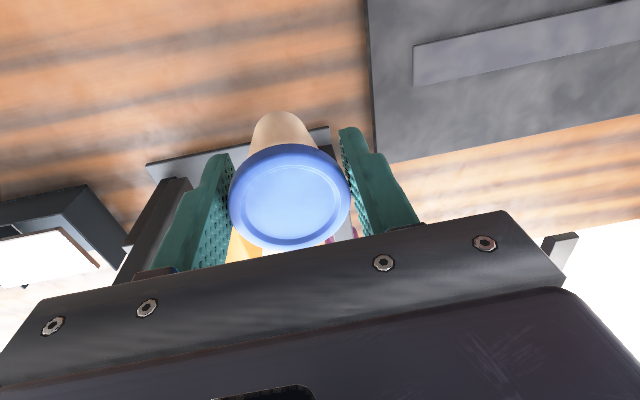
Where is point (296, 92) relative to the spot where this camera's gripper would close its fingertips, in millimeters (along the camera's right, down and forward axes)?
(-9, -94, 166)

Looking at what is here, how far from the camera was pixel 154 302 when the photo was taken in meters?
0.063

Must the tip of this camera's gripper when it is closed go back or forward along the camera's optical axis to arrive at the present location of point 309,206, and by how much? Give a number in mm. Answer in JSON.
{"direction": "back", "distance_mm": 22}

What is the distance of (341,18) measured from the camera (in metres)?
0.279

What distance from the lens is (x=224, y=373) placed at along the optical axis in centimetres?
4.8

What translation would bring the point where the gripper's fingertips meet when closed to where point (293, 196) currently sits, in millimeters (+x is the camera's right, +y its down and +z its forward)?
(5, 20, -27)

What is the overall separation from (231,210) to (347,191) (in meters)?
0.048

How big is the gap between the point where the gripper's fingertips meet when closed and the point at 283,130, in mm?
14

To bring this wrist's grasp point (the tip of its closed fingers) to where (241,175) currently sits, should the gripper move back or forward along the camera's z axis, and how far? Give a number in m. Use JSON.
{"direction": "back", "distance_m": 0.038}

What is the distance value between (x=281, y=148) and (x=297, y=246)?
0.161ft

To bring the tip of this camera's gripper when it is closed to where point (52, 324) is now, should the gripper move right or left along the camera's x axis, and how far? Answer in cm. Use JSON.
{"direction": "left", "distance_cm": 4.0}

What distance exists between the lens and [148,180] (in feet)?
1.194

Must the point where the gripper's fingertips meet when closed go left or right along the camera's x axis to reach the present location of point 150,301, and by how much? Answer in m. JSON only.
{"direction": "left", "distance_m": 0.020}

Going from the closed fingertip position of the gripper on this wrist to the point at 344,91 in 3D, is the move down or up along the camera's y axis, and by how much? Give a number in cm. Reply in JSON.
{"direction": "up", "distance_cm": 9.7}

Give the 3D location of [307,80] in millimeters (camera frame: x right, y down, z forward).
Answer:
(-13, -125, 310)

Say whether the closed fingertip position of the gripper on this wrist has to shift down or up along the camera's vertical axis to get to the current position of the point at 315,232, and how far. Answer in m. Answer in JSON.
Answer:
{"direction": "down", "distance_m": 0.036}

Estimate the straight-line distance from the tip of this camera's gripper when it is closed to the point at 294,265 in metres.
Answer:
0.094

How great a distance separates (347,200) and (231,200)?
0.048 m

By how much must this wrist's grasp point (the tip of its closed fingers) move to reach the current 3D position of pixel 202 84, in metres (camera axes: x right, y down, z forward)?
(-0.104, -0.097, 0.152)

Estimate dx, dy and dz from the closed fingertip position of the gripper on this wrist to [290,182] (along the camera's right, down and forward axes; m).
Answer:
(0.005, 0.014, -0.031)
